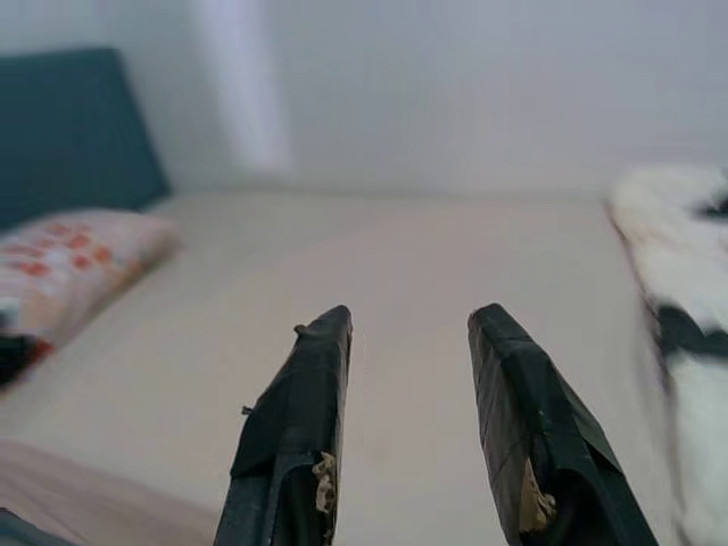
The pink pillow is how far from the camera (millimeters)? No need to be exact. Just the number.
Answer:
840
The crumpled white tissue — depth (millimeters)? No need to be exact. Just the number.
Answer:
Not in view.
